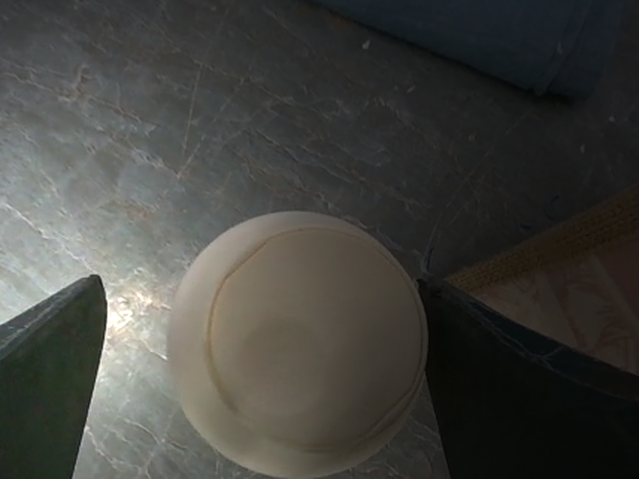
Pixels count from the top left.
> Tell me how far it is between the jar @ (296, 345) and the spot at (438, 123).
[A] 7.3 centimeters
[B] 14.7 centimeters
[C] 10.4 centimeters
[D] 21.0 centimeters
D
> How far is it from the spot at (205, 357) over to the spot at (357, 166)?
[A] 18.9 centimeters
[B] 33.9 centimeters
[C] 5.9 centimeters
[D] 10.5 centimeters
A
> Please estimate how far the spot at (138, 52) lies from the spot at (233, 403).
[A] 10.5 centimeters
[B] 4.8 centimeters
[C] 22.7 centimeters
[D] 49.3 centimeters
C
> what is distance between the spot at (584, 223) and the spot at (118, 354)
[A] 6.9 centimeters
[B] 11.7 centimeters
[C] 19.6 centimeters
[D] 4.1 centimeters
C
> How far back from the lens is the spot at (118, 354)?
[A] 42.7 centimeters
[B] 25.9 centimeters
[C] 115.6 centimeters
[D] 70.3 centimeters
B
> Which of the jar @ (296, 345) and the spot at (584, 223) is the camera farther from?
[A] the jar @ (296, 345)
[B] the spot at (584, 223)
B
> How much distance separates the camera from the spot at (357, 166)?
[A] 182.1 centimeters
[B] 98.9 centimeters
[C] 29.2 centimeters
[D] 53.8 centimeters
C
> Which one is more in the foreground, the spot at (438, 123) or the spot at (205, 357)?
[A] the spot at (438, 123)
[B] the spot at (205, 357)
B
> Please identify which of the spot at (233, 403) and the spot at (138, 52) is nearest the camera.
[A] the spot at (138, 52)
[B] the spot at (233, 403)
B
